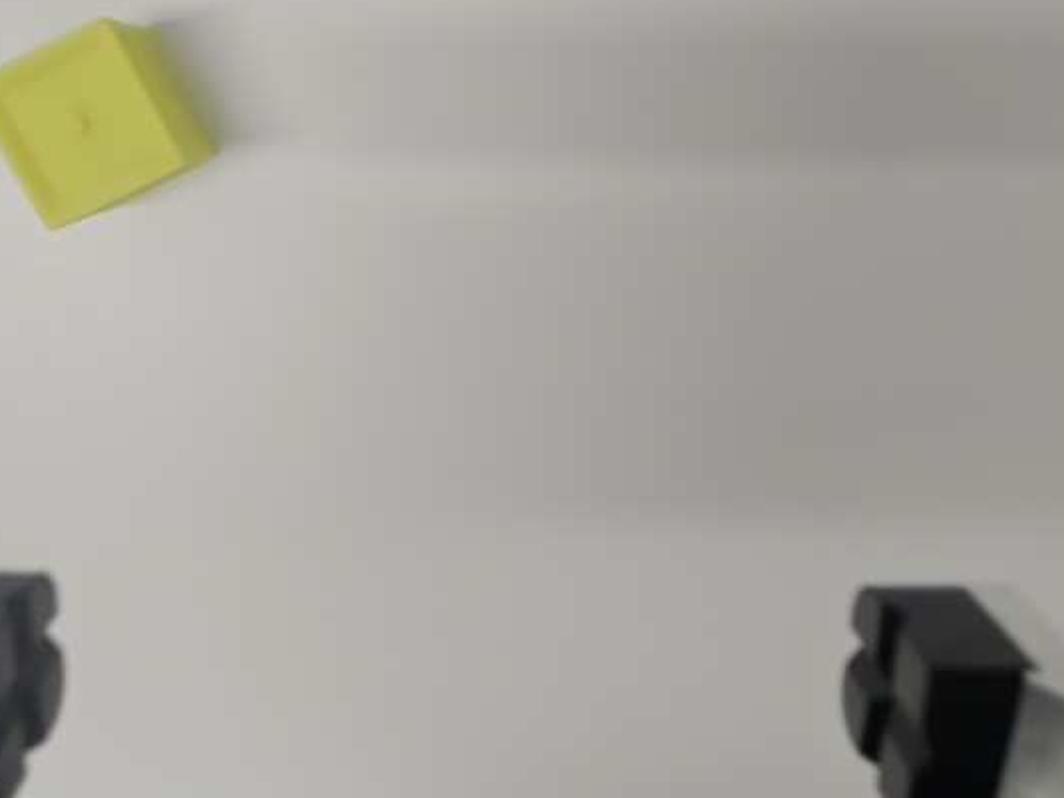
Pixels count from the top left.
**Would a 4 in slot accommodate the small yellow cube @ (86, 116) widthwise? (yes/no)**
yes

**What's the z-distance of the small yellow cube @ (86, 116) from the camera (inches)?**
13.6

